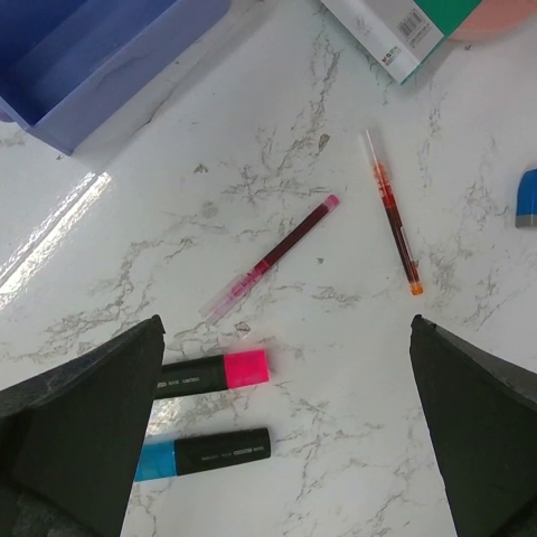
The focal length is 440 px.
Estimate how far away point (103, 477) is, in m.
0.103
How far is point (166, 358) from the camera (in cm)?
34.0
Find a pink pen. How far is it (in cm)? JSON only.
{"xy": [229, 297], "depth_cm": 34.0}
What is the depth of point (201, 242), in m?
0.341
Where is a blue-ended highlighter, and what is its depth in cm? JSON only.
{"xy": [187, 455], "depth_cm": 33.0}
